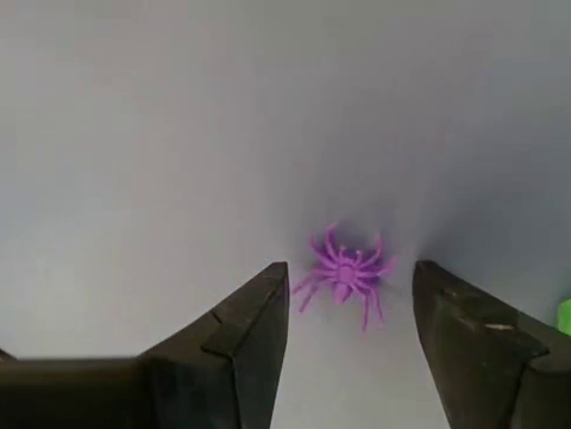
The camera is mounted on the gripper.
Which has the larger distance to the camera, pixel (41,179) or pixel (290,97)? It would be pixel (41,179).
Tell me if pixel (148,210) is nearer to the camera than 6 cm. No.
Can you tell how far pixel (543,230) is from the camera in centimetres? 8.6 cm or so.
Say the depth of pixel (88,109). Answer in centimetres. Approximately 12.0 cm.
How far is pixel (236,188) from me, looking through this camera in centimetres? Approximately 11.2 cm.
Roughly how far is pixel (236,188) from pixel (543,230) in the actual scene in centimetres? About 8.0 cm, straight-line.
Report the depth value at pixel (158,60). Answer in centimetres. Roughly 10.5 cm.
